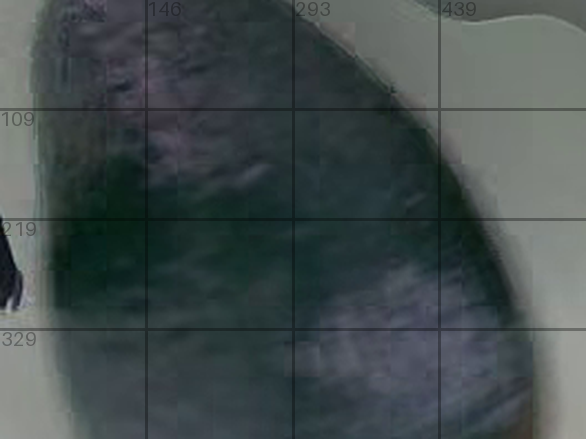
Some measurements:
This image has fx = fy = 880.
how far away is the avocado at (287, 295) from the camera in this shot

3.5 inches

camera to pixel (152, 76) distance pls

3.6 inches

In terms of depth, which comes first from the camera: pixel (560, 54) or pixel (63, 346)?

pixel (63, 346)

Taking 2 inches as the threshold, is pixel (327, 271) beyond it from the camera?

yes

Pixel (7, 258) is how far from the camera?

4.1 inches

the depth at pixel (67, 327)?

4.0 inches

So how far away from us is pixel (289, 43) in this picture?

3.9 inches

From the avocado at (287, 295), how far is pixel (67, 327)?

1.1 inches

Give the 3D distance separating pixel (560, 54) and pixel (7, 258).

3.4 inches

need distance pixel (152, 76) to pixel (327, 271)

1.0 inches

